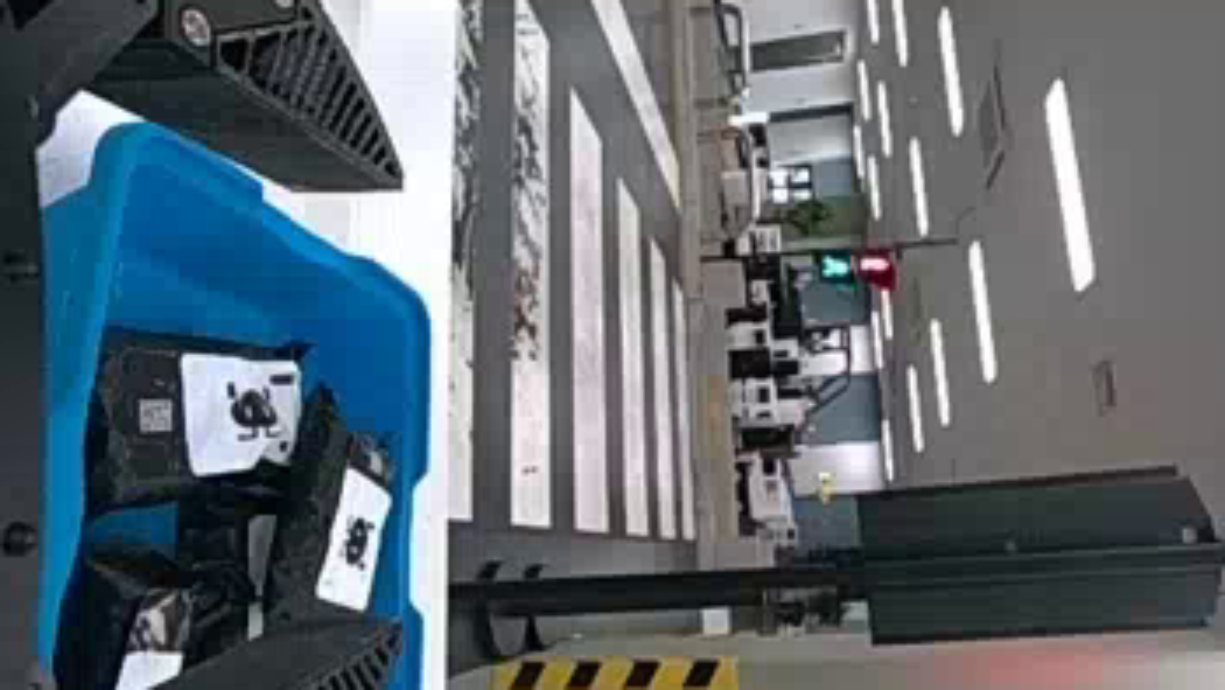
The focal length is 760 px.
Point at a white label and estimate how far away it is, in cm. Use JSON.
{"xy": [243, 394], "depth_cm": 36.8}
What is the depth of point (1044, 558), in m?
1.55
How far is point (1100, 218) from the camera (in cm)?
410.9
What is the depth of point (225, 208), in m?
0.35
